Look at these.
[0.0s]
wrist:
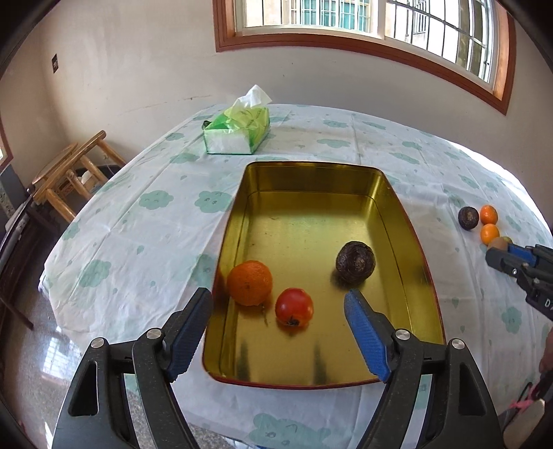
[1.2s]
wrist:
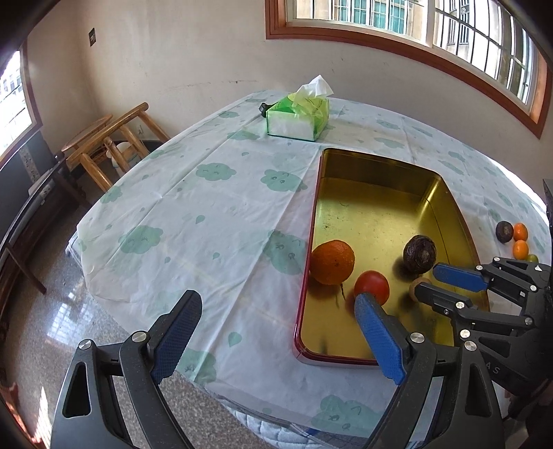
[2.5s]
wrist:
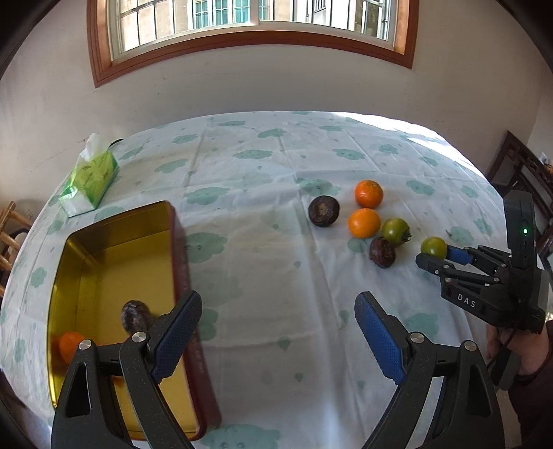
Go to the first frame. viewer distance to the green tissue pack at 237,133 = 331 millimetres
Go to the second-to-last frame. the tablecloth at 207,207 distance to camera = 251 millimetres
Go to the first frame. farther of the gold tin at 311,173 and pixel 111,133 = pixel 111,133
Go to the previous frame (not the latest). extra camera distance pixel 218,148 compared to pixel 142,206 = 86 millimetres
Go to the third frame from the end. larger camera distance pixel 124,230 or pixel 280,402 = pixel 124,230
